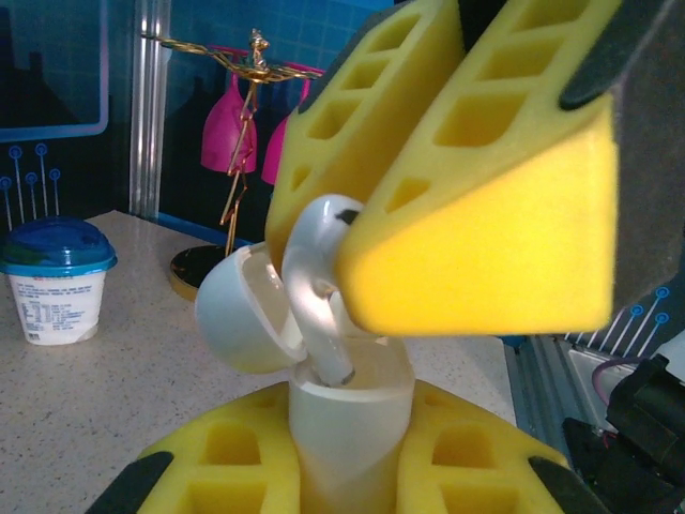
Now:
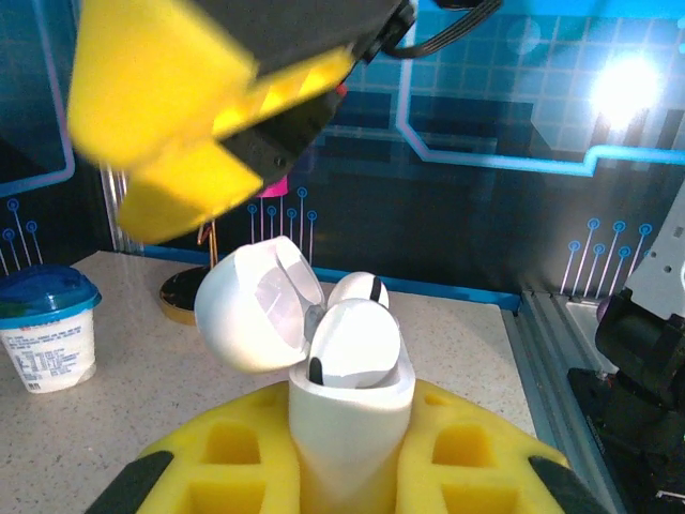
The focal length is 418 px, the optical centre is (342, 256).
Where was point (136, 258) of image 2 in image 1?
[150, 224]
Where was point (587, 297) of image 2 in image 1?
[590, 348]
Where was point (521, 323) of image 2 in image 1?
[522, 362]
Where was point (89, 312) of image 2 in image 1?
[102, 273]
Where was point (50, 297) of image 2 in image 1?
[67, 251]
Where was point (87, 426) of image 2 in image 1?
[80, 387]
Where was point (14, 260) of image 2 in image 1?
[31, 205]
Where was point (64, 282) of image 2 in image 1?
[83, 238]
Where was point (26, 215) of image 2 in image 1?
[51, 162]
